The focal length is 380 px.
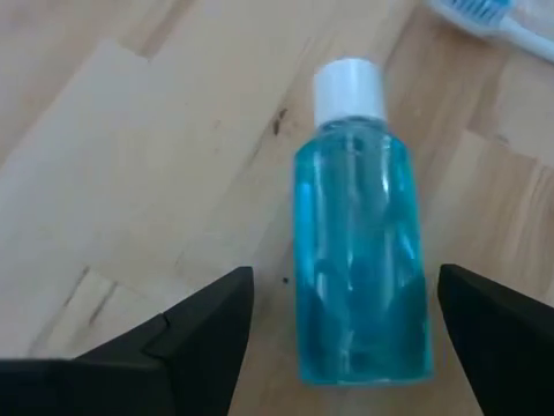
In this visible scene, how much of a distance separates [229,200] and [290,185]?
20 millimetres

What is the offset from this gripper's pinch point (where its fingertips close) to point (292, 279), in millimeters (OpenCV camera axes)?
(-17, 2, 7)

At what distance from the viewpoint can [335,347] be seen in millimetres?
91

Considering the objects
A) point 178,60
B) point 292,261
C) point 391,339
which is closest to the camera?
point 391,339

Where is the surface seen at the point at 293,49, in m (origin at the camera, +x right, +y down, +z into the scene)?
(0.006, -0.058, 0.136)

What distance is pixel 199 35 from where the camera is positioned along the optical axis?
0.140 meters

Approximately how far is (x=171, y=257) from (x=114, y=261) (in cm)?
1.7

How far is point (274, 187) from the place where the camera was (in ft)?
0.402

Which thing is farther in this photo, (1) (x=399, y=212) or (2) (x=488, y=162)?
(2) (x=488, y=162)

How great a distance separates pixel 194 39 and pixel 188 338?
4.41 inches

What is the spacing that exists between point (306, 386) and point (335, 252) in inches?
1.64

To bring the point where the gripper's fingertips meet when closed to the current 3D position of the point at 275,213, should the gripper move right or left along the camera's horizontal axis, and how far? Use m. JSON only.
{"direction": "left", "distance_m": 0.022}

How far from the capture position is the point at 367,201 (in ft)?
0.315

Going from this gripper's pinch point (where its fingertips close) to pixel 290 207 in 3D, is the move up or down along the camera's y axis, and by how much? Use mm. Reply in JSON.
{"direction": "up", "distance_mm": 20}

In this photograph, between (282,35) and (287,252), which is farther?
(282,35)

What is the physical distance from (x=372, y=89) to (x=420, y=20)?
0.174 feet

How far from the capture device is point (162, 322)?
0.237ft

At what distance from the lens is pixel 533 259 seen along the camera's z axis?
0.362 ft

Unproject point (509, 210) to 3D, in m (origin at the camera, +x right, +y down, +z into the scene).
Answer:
(0.076, 0.001, 0.115)

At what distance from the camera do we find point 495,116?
12.4cm

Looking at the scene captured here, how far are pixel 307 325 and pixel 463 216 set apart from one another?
0.062 metres

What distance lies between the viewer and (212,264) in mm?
117

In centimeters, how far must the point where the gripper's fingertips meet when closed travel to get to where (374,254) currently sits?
1.7

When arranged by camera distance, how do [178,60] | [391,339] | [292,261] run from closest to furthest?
[391,339], [292,261], [178,60]

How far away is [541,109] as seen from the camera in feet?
0.405

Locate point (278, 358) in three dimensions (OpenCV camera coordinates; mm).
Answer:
(1, 44, 108)

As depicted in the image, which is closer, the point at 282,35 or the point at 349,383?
the point at 349,383
